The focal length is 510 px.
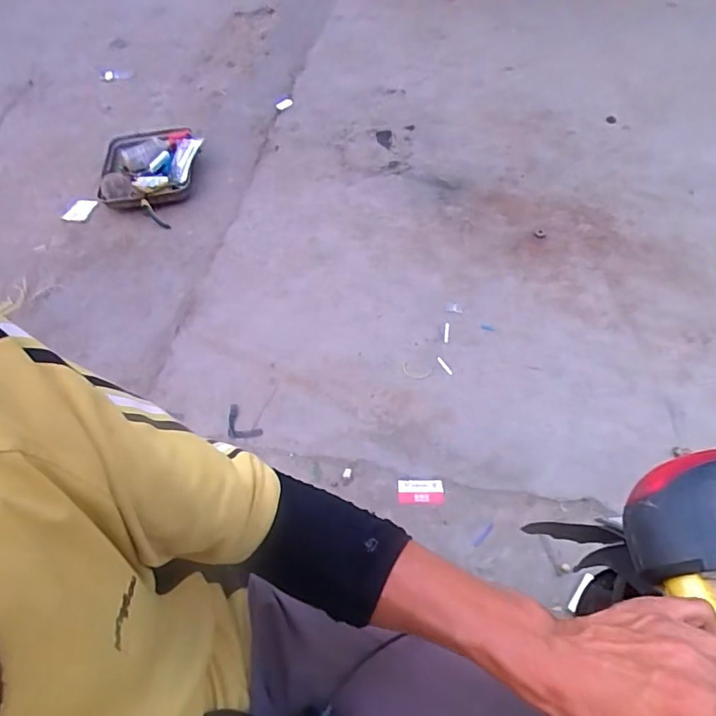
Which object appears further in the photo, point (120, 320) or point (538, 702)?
point (120, 320)

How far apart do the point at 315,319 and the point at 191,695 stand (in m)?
0.910

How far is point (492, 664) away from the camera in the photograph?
34.3 centimetres

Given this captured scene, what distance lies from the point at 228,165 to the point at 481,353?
959 mm

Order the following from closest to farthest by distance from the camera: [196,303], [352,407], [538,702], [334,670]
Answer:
[538,702] < [334,670] < [352,407] < [196,303]

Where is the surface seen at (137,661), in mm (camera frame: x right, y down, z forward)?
(-135, 187, 313)

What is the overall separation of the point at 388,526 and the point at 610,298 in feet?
3.591

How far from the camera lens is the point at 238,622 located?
0.525m

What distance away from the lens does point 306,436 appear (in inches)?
42.35

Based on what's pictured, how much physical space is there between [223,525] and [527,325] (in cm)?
104.4

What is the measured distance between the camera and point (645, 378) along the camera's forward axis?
1.166 m

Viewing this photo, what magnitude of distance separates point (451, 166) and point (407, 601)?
1.433 meters

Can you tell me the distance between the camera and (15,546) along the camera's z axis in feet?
0.750

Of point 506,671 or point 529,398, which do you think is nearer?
point 506,671

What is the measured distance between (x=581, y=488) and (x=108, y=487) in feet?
3.093

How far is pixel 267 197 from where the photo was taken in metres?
1.538

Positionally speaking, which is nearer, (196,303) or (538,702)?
(538,702)

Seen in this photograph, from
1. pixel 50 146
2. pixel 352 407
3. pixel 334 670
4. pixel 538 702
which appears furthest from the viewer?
pixel 50 146

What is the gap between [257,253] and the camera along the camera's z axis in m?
1.361

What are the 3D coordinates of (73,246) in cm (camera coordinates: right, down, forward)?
(-76.3, -29.9, 136.7)

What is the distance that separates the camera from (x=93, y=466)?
294 mm

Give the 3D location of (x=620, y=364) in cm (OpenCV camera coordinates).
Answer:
(60.7, 1.6, 117.8)

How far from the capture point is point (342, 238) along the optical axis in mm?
1428
